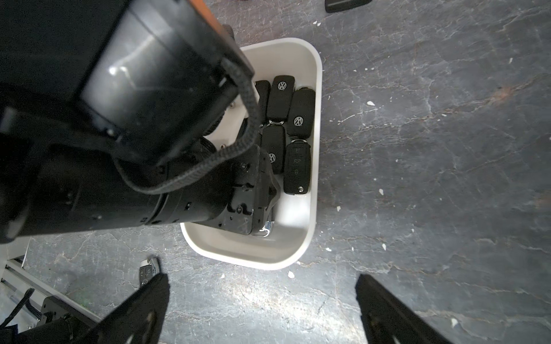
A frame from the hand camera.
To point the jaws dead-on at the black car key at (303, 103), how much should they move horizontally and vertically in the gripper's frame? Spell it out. Right: five centimetres, up: five centimetres
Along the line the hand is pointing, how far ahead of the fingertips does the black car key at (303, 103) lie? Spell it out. Twenty-one centimetres
